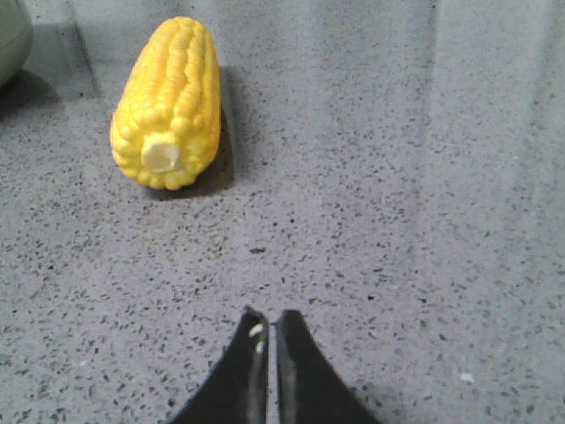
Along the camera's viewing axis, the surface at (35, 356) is 6.6 in out.
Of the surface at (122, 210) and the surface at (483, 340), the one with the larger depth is the surface at (122, 210).
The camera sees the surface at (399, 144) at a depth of 10.2 in.
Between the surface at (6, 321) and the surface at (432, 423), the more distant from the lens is the surface at (6, 321).
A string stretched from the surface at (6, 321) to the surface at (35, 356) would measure 1.0 in.
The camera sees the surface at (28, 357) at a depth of 6.6 in.
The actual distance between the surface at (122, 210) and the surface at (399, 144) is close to 5.6 in.
